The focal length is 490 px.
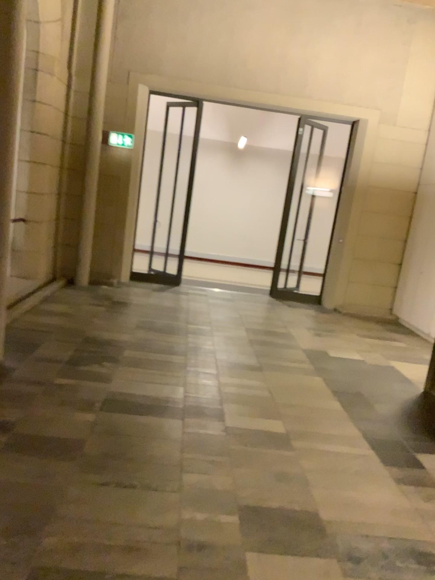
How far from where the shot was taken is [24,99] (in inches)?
154

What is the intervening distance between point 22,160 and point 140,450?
2536 mm

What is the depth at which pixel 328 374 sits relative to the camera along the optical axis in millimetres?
4855

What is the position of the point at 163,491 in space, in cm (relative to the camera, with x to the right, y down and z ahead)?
(-29, 111, 260)

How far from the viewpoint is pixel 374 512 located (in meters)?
2.71

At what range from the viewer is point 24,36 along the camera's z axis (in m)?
3.72

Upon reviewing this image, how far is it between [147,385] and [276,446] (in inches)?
47.7

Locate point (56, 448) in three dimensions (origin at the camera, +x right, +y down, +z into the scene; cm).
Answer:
(-94, 97, 285)

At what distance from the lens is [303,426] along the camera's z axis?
12.0ft

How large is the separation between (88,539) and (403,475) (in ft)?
6.67

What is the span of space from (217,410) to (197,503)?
3.79 ft

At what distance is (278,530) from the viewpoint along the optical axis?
2447 millimetres

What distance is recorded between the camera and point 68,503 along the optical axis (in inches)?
94.4

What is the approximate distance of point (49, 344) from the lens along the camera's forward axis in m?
4.53

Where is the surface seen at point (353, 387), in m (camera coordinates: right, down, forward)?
(1.29, 0.98, 4.60)

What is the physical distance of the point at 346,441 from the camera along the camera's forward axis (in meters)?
3.51

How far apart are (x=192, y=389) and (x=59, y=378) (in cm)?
107
